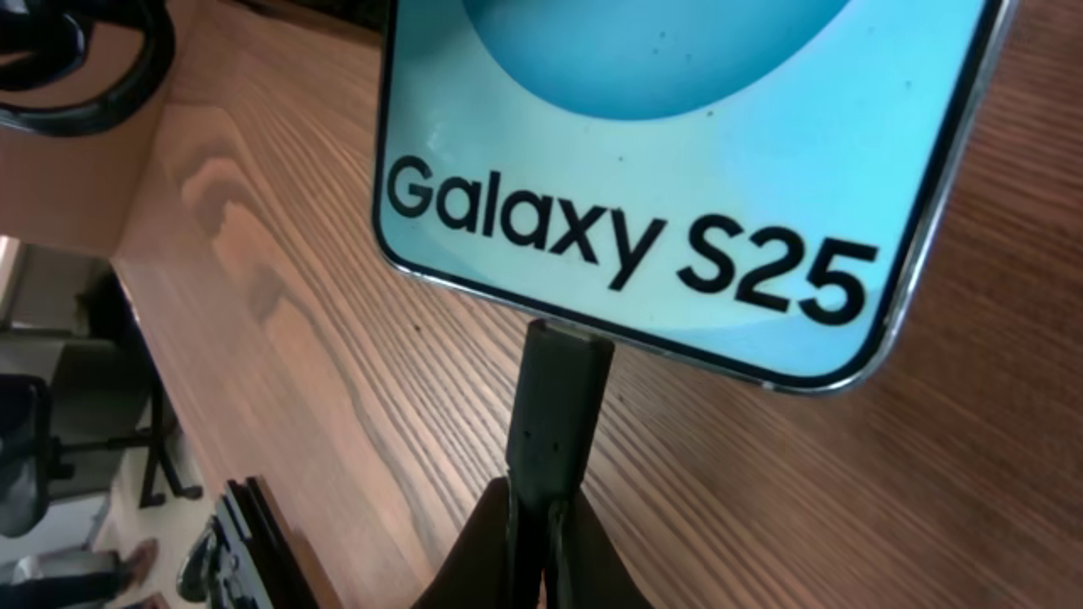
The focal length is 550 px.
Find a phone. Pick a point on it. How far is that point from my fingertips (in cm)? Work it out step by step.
Where the fingertips would meet: pixel (535, 504), depth ≈ 9.5 cm
Phone: pixel (667, 163), depth ≈ 6.1 cm
Forward = object depth - fingertip depth = 6.1 - 9.5 = -3.4 cm
Right of the fingertips ≈ 1.5 cm
Down from the fingertips ≈ -5.0 cm
Distance = √(forward² + right² + down²) = √((-3.4)² + 1.5² + (-5.0)²) = 6.2 cm
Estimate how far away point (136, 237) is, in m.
0.555
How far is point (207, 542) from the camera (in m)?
0.363
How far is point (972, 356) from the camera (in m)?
0.161
